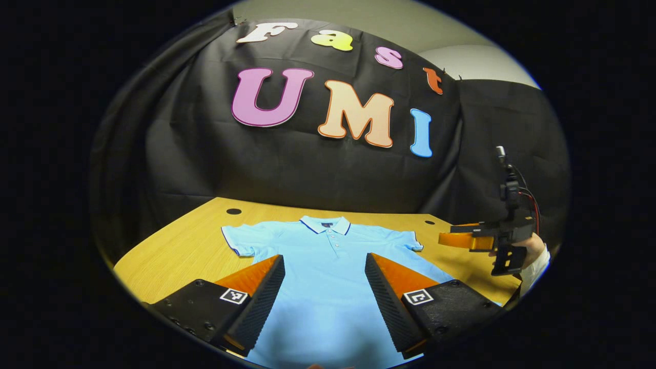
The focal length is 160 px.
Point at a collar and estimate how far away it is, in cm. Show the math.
Pixel: (340, 227)
Opposite edges: (304, 224), (350, 226)
Span in the image = √((350 - 304)² + (226 - 224)²) = 46 px
Physical span ≈ 13.9 cm
Depth = focal length · physical span / span in the image = 160 · 13.9 / 46 = 48.3 cm
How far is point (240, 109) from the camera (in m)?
0.50
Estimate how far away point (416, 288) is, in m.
0.07
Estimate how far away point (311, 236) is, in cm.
41.9
